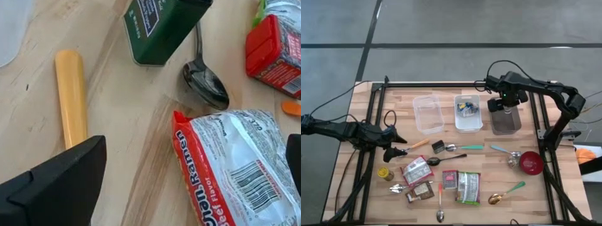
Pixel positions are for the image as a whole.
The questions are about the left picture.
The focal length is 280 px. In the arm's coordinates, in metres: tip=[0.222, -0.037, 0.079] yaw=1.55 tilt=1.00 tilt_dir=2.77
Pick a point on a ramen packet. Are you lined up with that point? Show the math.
Ramen packet: pixel (238, 177)
Spot straight below the gripper: (117, 198)
Offset right in the image ≈ 0.070 m
Offset up in the image ≈ 0.012 m
Image right, in the arm's axes = (cos(yaw), sin(yaw)) = (cos(1.55), sin(1.55)) = (0.021, 1.000)
Image up, in the arm's axes = (-sin(yaw), cos(yaw)) = (-1.000, 0.021)
Move = offset right * image right + offset up * image up = 0.070 * (0.021, 1.000) + 0.012 * (-1.000, 0.021) = (-0.011, 0.070) m
Target = tip + move = (0.222, -0.037) + (-0.011, 0.070) = (0.211, 0.033) m
Length of the move = sqrt((-0.011)^2 + 0.070^2) = 0.071 m
Lined up (within 0.02 m)? 0.071 >= 0.02, so no
